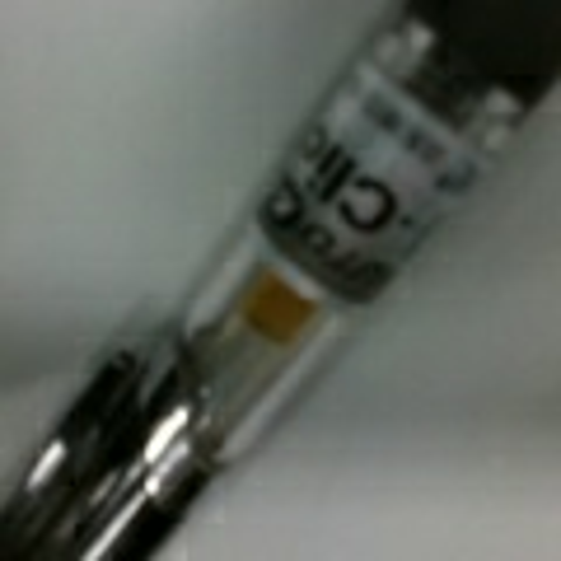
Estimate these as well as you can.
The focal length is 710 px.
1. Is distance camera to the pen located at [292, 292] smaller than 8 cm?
yes
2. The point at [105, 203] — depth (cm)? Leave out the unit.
6.2
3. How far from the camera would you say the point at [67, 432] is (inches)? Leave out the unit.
2.5
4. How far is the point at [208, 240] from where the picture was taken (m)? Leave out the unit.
0.063
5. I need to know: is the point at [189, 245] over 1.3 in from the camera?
yes
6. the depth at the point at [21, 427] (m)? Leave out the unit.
0.072
